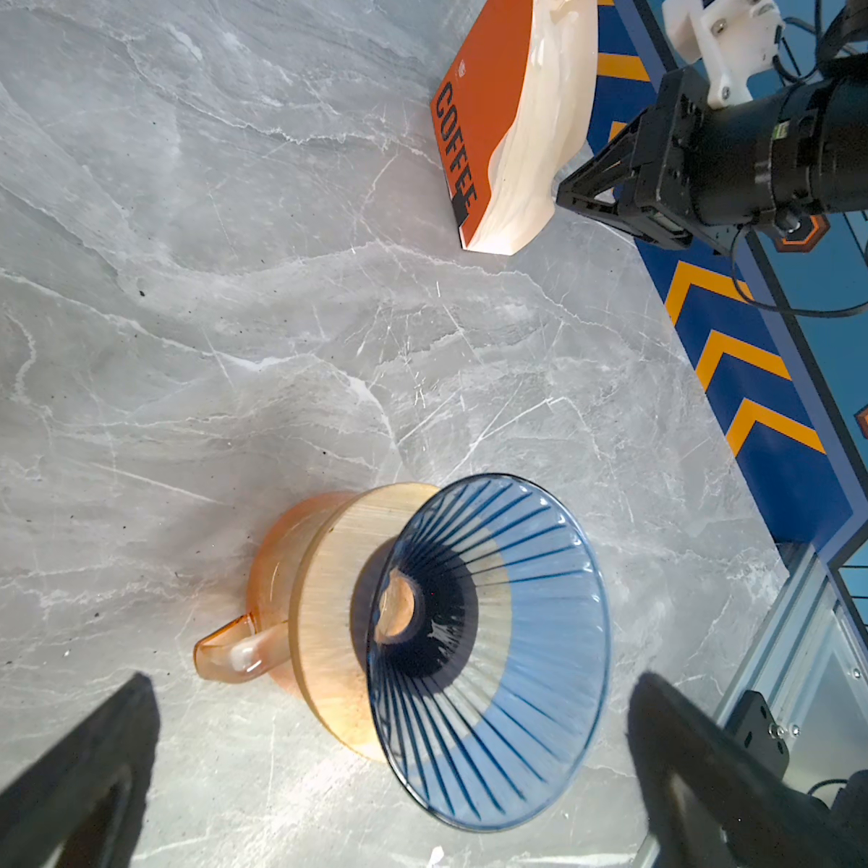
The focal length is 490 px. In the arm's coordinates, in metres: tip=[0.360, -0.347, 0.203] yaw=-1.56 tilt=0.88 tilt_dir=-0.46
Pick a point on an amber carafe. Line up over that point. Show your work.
Amber carafe: at (239, 653)
Going straight down, the gripper lands at: (254, 644)
Offset right in the picture ≈ -0.005 m
Offset up in the picture ≈ -0.003 m
Picture right, in the arm's axes = (cos(yaw), sin(yaw)) = (cos(-1.56), sin(-1.56)) = (0.011, -1.000)
Picture up, in the arm's axes = (-sin(yaw), cos(yaw)) = (1.000, 0.011)
Move = offset right · picture right + offset up · picture up = -0.005 · (0.011, -1.000) + (-0.003) · (1.000, 0.011) = (-0.003, 0.005) m
Goal = tip + move = (0.360, -0.347) + (-0.003, 0.005) = (0.357, -0.342) m
Length of the move = √((-0.003)² + 0.005²) = 0.006 m
Lined up before moving (within 0.02 m)? 0.006 < 0.02, so yes
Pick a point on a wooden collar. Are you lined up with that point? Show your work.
Wooden collar: at (328, 602)
Going straight down, the gripper lands at: (254, 644)
Offset right in the picture ≈ 0.020 m
Offset up in the picture ≈ 0.015 m
Picture right, in the arm's axes = (cos(yaw), sin(yaw)) = (cos(-1.56), sin(-1.56)) = (0.011, -1.000)
Picture up, in the arm's axes = (-sin(yaw), cos(yaw)) = (1.000, 0.011)
Move = offset right · picture right + offset up · picture up = 0.020 · (0.011, -1.000) + 0.015 · (1.000, 0.011) = (0.015, -0.020) m
Goal = tip + move = (0.360, -0.347) + (0.015, -0.020) = (0.375, -0.367) m
Length of the move = √(0.015² + (-0.020)²) = 0.025 m
Lined up (within 0.02 m)? 0.025 ≥ 0.02, so no
